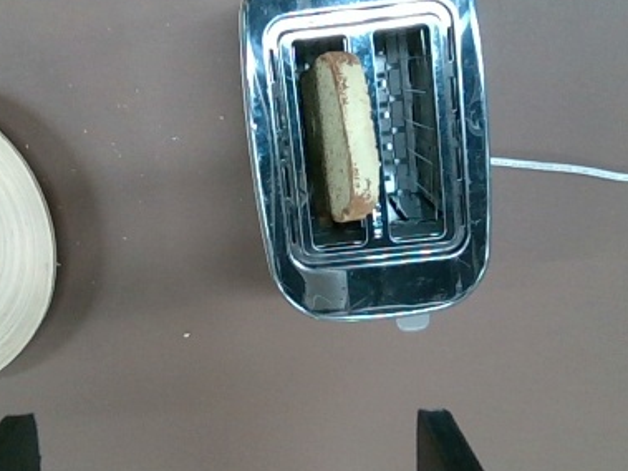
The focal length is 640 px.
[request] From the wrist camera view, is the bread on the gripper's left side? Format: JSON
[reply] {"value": false}
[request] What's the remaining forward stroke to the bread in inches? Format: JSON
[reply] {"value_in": 9.4}
